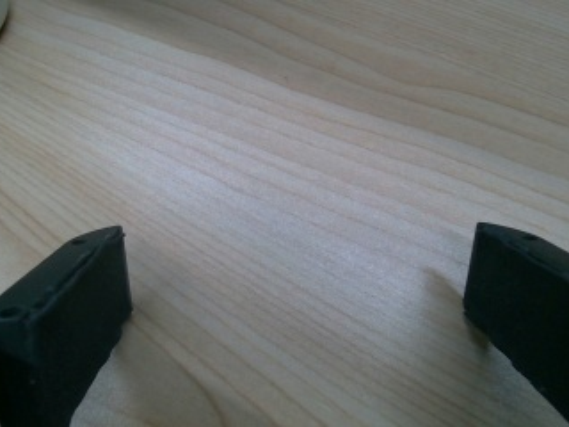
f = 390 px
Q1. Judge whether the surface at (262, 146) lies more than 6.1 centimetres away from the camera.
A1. Yes

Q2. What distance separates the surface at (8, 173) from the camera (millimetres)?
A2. 113 millimetres

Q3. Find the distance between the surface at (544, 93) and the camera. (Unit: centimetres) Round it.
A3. 14 centimetres

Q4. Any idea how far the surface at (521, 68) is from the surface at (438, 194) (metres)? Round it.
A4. 0.07 metres

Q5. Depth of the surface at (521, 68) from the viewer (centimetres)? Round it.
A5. 15 centimetres

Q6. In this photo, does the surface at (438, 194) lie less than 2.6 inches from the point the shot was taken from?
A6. No

